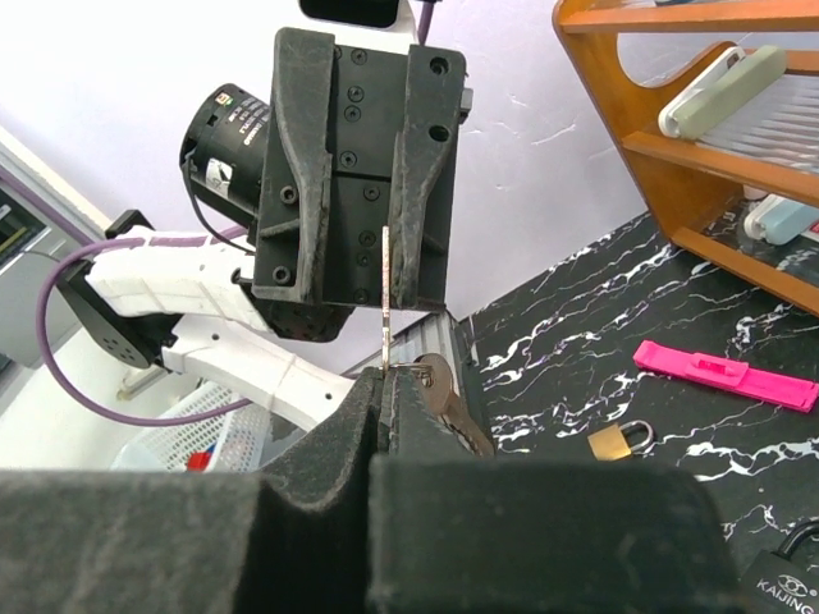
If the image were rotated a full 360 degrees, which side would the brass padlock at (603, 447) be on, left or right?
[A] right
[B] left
A
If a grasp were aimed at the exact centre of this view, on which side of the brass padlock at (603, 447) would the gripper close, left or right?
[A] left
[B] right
A
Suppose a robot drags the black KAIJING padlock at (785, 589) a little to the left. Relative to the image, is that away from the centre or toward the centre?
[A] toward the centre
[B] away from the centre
A
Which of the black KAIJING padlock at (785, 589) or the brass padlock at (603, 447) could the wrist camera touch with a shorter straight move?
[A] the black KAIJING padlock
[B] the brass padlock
A
